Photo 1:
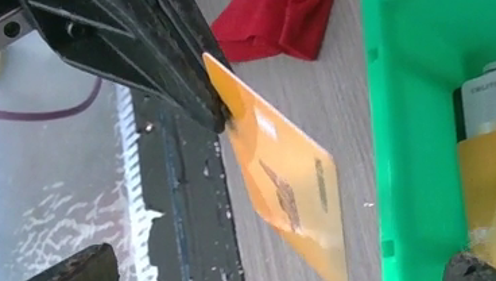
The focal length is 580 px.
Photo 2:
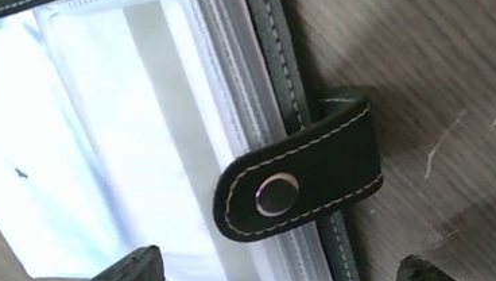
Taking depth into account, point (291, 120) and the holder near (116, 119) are 51mm apart.
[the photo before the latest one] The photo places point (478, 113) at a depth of 274mm.
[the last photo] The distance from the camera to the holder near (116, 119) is 163mm.
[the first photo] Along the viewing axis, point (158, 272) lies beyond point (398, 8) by 208mm.
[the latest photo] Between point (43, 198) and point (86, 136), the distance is 43mm.
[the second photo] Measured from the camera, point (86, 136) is 174mm away.
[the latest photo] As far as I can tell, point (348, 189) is 128mm from the camera.
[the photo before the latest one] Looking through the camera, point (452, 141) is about 278mm away.
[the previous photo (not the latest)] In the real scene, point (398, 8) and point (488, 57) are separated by 63mm, point to point.
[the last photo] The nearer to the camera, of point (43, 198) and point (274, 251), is point (274, 251).
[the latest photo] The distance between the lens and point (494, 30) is 113mm.
